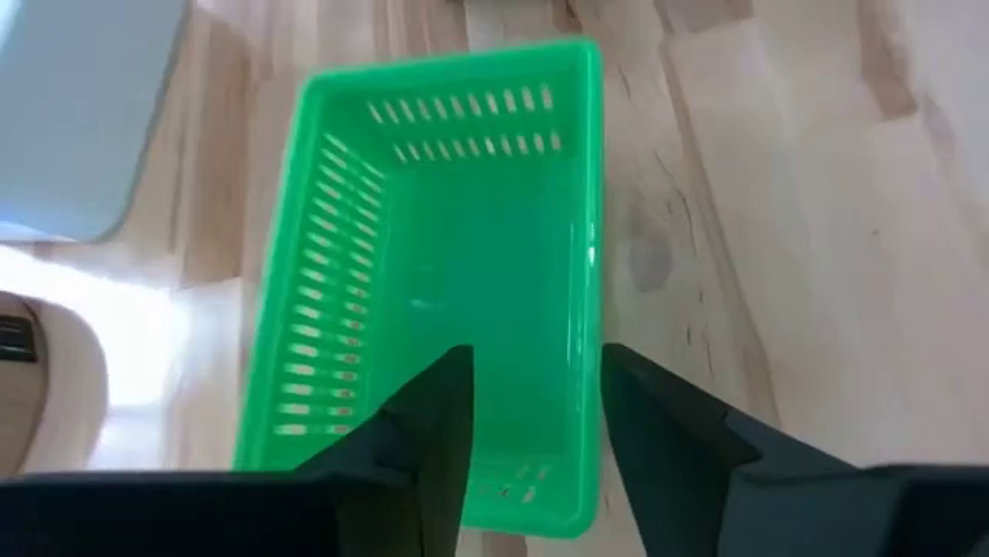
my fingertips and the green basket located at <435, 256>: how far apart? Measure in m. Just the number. 0.132
